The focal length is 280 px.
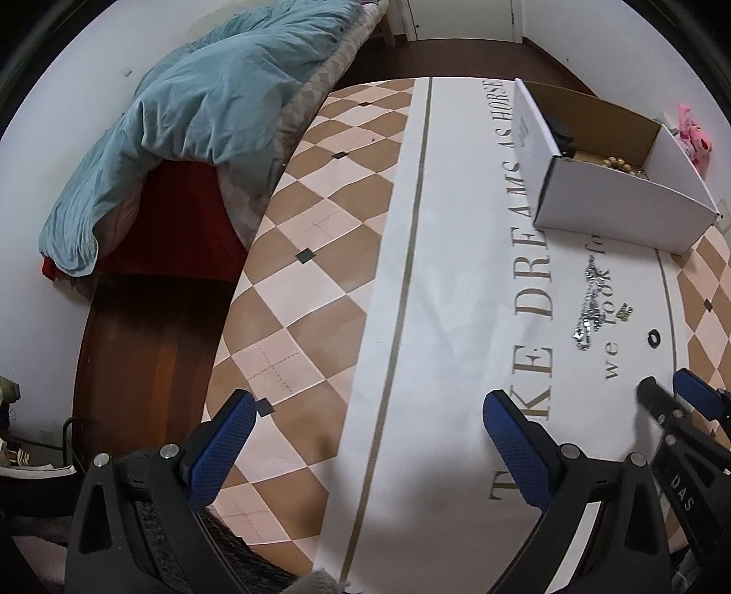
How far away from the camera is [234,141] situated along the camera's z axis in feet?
0.840

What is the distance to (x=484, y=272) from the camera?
17.5 centimetres

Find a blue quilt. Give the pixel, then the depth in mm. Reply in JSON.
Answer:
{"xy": [192, 114], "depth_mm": 225}

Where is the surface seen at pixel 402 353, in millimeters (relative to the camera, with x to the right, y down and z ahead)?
(22, 26, 169)

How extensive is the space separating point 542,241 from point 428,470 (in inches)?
6.76

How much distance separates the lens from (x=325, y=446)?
6.27 inches

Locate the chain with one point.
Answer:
(590,302)

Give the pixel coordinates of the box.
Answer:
(617, 214)

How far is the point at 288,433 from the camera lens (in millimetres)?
167

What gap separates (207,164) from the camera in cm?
29.8

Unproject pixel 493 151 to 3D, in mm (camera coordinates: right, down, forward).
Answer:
(118, -149, 213)

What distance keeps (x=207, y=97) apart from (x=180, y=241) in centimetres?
32.1

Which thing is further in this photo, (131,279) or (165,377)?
(131,279)

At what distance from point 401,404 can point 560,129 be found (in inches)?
9.00

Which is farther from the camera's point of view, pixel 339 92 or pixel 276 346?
pixel 339 92

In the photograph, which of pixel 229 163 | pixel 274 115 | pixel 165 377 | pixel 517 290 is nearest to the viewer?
pixel 517 290

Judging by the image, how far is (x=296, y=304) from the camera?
20.1cm

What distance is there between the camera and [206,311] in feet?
2.621

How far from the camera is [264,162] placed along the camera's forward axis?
30.1 centimetres

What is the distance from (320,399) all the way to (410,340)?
68mm
